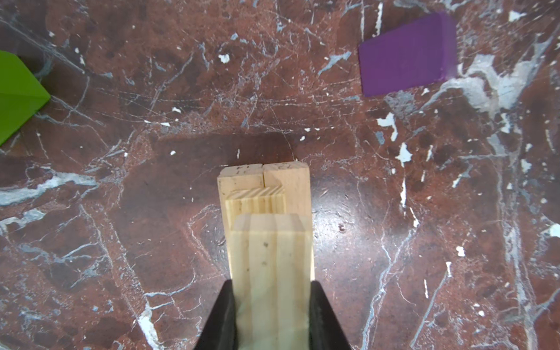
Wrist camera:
depth at pixel (365,179): 0.149m
depth at the tower near (262,181): 0.118m
depth at the pale wood block near (273,246): 0.080m
depth at pixel (160,59): 0.131m
depth at pixel (296,56): 0.131m
depth at pixel (324,287): 0.167m
camera-to-pixel (150,163) distance: 0.145m
